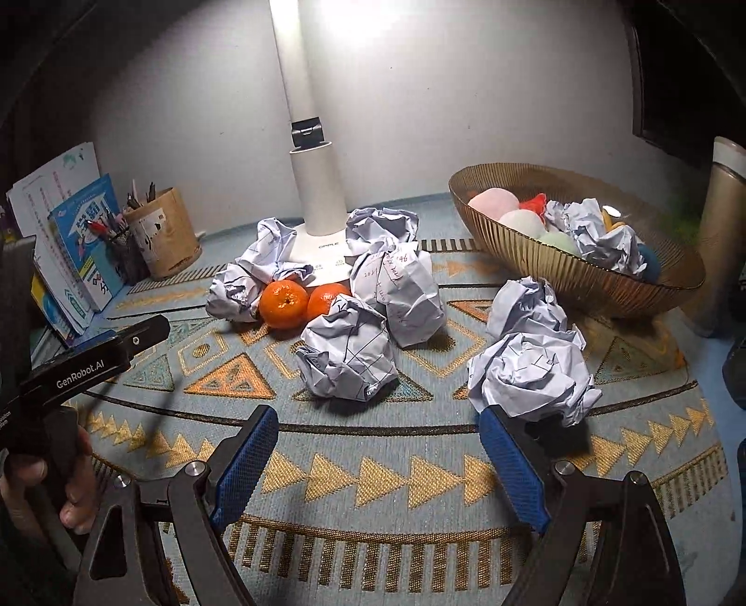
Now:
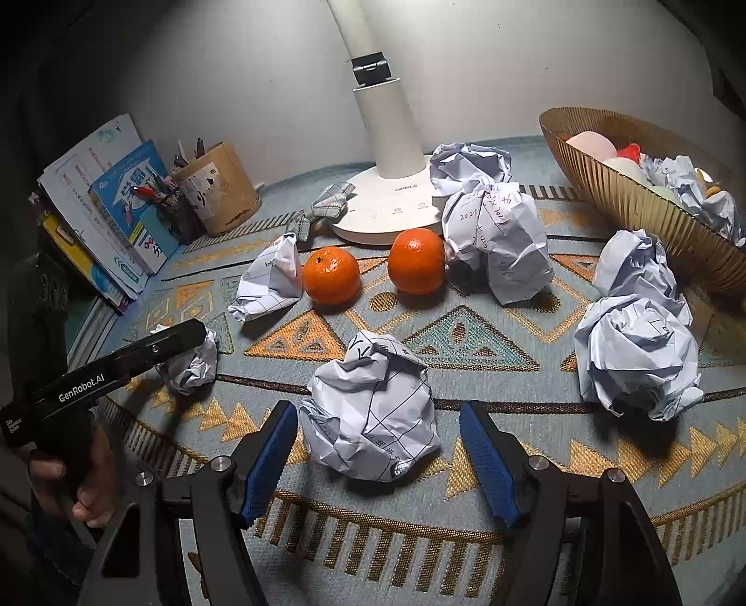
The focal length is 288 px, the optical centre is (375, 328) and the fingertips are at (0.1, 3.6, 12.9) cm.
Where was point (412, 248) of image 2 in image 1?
[326, 301]
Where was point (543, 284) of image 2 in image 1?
[436, 328]
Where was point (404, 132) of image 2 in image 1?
[331, 193]
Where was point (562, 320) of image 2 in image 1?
[456, 358]
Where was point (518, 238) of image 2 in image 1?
[411, 291]
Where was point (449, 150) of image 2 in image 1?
[361, 214]
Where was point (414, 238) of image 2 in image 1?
[327, 292]
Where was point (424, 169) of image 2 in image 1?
[344, 229]
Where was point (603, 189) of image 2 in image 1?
[494, 242]
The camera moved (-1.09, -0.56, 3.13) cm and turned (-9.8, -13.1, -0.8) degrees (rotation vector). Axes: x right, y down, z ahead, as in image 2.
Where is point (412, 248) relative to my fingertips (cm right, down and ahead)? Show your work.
Match in image 1: (326, 301)
Lens distortion: too large to triangulate
Depth by eye ≈ 15.1 cm
Right of the camera = (x - centre x) * depth / focal length = (412 - 375) * 15.1 / 288 = 1.9 cm
Down from the camera = (y - centre y) * depth / focal length = (248 - 328) * 15.1 / 288 = -4.2 cm
Offset = (right, down, depth) - fingertips = (1.9, -4.2, 15.1) - (0.1, 3.6, 12.9) = (1.8, -7.8, 2.2) cm
Is that point where the fingertips would close? no
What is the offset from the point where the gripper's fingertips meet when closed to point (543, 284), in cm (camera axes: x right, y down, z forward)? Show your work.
Match in image 1: (436, 328)
Lens distortion: too large to triangulate
Depth by eye ≈ 13.3 cm
Right of the camera ≈ 8.9 cm
Down from the camera ≈ -2.3 cm
Offset = (right, down, depth) - fingertips = (8.9, -2.3, 13.3) - (0.1, 3.6, 12.9) = (8.8, -5.9, 0.4) cm
Is that point where the fingertips would close? no
